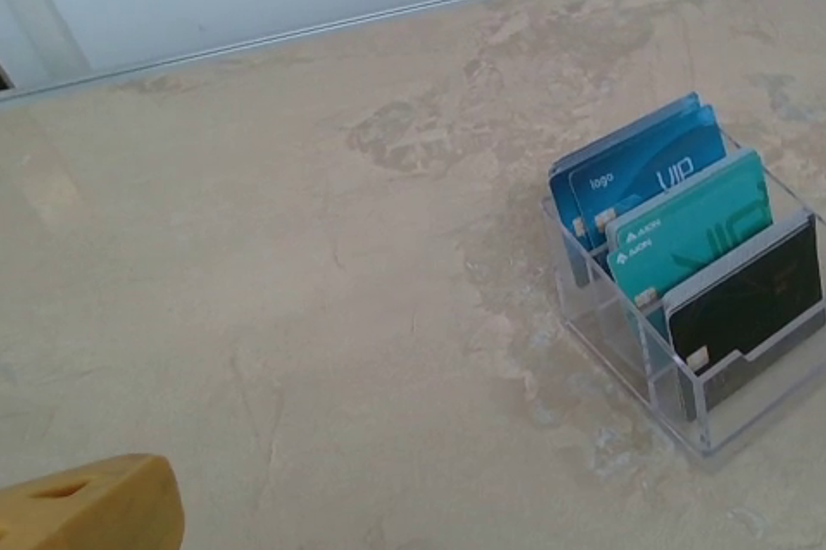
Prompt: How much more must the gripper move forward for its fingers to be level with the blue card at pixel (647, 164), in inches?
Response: Approx. 8.6 in

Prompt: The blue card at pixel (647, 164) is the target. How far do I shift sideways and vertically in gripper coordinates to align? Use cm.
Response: 6.4 cm to the right and 3.5 cm down

